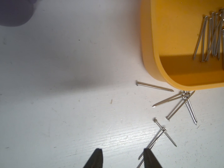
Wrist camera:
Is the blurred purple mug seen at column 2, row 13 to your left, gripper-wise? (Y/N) Y
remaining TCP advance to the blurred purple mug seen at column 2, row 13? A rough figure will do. About 6 cm
